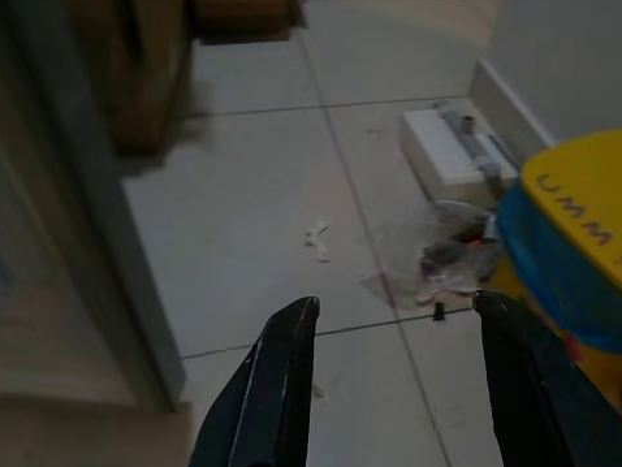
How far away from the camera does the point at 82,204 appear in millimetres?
372

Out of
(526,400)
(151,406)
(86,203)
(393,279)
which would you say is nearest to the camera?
(526,400)

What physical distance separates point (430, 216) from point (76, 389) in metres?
0.59

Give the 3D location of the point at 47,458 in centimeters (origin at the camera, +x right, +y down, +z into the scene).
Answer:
(-30.6, 26.2, 64.5)

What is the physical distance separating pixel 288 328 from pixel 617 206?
1.890 feet

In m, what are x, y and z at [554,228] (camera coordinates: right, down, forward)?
(0.271, -0.006, 0.566)

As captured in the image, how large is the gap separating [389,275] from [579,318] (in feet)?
1.09

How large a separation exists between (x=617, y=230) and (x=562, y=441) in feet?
1.80

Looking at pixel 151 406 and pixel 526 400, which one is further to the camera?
pixel 151 406

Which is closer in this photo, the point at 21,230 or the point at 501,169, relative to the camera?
the point at 21,230

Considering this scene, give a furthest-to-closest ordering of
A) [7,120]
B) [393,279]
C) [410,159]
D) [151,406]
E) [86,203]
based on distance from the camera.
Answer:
[410,159] > [393,279] > [151,406] > [86,203] > [7,120]

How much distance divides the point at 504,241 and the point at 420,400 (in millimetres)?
243

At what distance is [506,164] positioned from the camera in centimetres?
92.2

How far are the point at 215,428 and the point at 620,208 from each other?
1.954 feet

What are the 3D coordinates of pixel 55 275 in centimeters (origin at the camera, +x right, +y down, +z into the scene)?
(-19.5, 3.1, 41.9)

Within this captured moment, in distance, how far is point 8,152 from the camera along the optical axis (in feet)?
1.07

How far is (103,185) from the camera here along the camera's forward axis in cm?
39.7

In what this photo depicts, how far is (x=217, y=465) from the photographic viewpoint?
2.76 inches

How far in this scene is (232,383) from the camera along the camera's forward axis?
8.3cm

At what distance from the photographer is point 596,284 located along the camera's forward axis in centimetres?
52.8

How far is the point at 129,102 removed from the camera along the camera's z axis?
920mm

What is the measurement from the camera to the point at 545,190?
0.58 meters

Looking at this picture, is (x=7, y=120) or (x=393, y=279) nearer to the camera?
(x=7, y=120)
